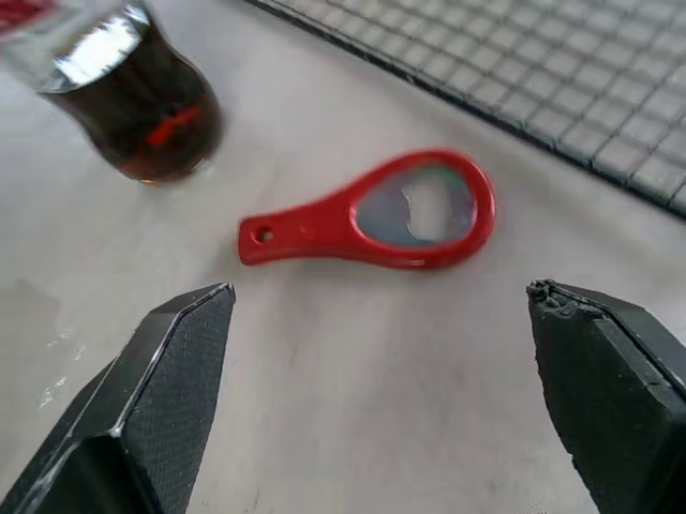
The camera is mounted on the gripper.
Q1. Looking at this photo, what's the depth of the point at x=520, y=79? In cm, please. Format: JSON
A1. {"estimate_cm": 15.5}

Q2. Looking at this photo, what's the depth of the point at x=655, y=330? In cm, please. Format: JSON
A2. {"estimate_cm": 6.8}

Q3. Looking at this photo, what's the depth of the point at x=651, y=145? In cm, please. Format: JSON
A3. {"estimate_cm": 13.2}

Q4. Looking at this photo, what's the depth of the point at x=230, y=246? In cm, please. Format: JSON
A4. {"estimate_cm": 16.6}

